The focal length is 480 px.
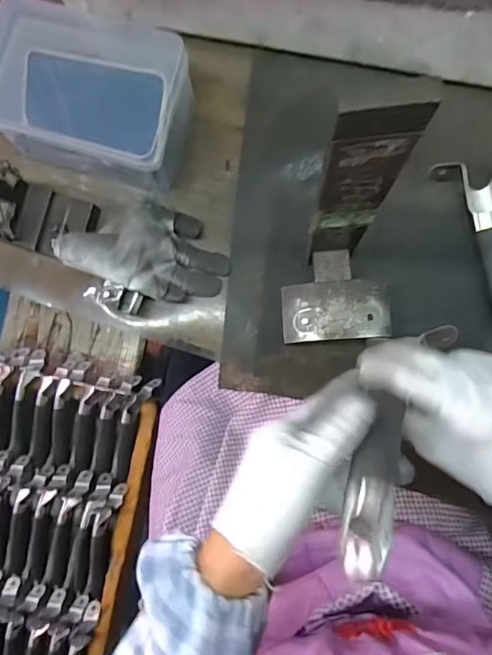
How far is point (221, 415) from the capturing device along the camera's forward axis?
1.881ft

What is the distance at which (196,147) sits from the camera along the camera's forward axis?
0.51 m

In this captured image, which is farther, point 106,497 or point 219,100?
point 106,497

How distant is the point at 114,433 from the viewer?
2.422 ft

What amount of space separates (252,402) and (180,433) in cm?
9.5

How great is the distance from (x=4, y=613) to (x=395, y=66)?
852mm

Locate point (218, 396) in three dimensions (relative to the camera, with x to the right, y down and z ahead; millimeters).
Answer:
(-34, 86, 589)

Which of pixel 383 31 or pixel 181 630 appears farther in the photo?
pixel 383 31

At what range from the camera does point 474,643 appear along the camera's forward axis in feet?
0.91

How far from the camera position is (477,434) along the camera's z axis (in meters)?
0.29

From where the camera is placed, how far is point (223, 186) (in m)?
0.50

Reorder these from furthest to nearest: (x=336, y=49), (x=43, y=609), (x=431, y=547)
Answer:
1. (x=43, y=609)
2. (x=336, y=49)
3. (x=431, y=547)

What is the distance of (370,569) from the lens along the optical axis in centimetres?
24.8

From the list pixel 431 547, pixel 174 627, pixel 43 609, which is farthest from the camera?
pixel 43 609

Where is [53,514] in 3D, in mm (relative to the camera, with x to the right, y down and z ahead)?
(-287, 281, 704)

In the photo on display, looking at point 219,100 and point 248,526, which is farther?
point 219,100

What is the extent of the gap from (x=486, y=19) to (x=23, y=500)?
30.59 inches

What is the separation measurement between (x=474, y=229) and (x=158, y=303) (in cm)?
30.3

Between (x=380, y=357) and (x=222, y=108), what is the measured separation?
32.5 cm

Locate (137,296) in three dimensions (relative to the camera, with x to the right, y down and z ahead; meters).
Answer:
(-0.102, -0.029, 0.455)

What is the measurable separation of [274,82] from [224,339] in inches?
10.34

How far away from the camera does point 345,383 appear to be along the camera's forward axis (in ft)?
1.11

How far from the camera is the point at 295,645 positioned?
27.1 cm
